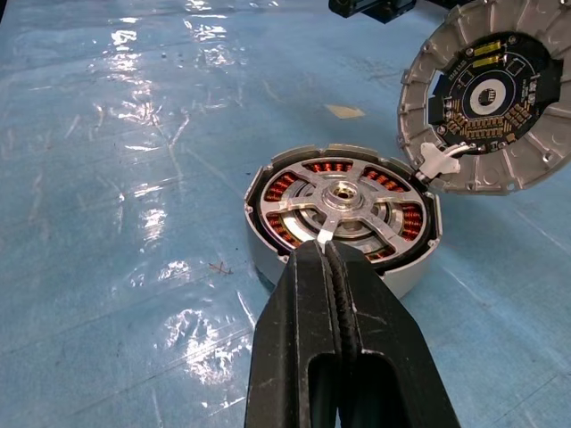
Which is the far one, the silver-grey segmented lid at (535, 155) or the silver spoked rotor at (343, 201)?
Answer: silver spoked rotor
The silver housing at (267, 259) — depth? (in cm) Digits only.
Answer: 15.2
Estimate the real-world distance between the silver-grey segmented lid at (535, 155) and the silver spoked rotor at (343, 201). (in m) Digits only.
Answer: 0.077
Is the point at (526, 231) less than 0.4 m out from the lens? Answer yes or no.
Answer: Yes
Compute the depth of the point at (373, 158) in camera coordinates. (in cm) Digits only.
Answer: 19.8
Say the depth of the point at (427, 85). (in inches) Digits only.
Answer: 7.1
